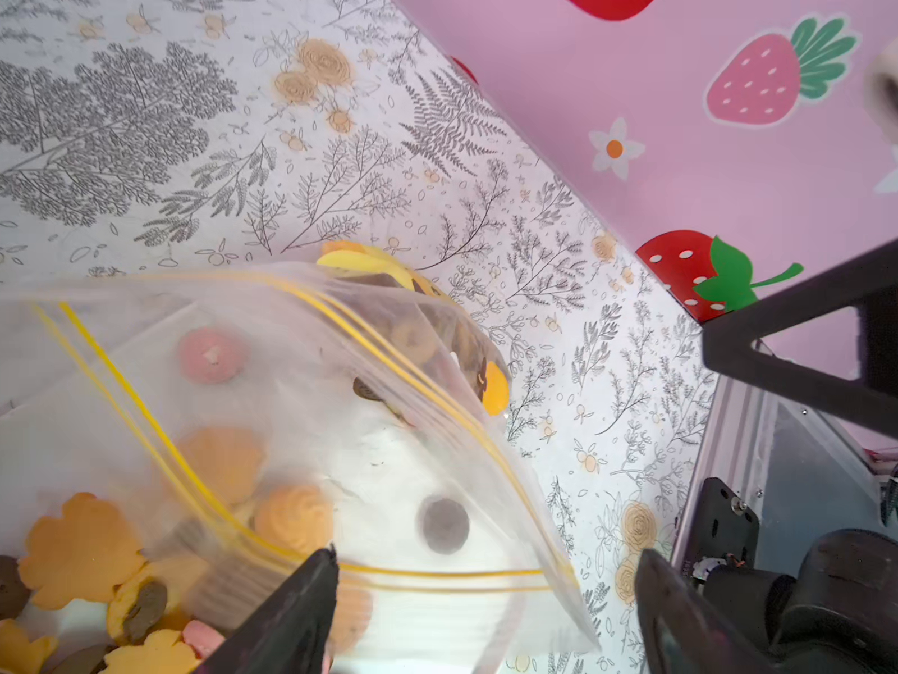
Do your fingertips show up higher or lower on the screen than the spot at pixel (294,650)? higher
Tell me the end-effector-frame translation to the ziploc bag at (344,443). left 8.9 cm; down 6.4 cm; forward 12.0 cm
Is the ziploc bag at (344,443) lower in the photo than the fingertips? no
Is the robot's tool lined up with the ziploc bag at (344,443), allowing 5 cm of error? no
